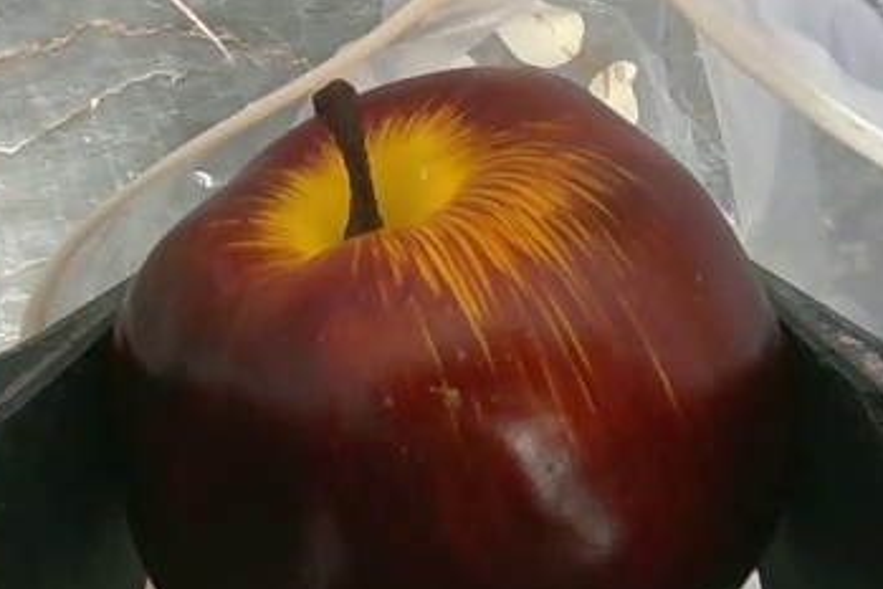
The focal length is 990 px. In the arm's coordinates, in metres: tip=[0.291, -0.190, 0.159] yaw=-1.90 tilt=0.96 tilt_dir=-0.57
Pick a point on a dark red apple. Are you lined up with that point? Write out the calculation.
Dark red apple: pixel (454, 418)
Where the gripper would land if lowered vertically: (450, 284)
Error right in the image ≈ -0.019 m
Error up in the image ≈ -0.006 m
Image right, in the arm's axes = (cos(yaw), sin(yaw)) = (cos(-1.90), sin(-1.90)) = (-0.323, -0.946)
Image up, in the arm's axes = (-sin(yaw), cos(yaw)) = (0.946, -0.323)
Move = error right * image right + error up * image up = -0.019 * (-0.323, -0.946) + (-0.006) * (0.946, -0.323) = (0.000, 0.020) m
Target = tip + move = (0.291, -0.190) + (0.000, 0.020) = (0.291, -0.170) m
Distance to move = sqrt(0.000^2 + 0.020^2) = 0.02000 m
Lined up (within 0.02 m)? 0.02000 >= 0.02, so no
